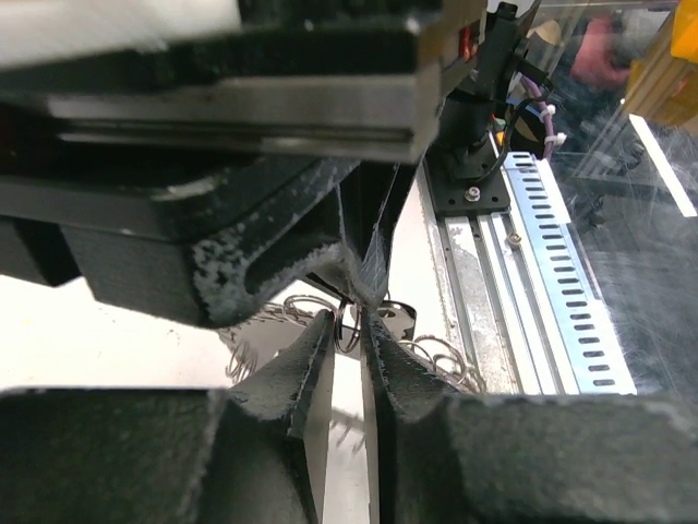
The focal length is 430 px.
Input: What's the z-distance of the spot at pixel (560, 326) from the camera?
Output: Approximately 33.8 centimeters.
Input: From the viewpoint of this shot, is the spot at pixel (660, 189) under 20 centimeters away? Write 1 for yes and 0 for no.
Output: 0
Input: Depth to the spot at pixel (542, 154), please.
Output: Approximately 43.1 centimeters.
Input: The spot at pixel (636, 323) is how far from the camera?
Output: Approximately 34.0 centimeters.
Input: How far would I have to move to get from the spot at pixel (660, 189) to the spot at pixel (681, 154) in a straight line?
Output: Approximately 5.9 centimeters.
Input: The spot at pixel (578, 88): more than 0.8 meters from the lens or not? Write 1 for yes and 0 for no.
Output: 0
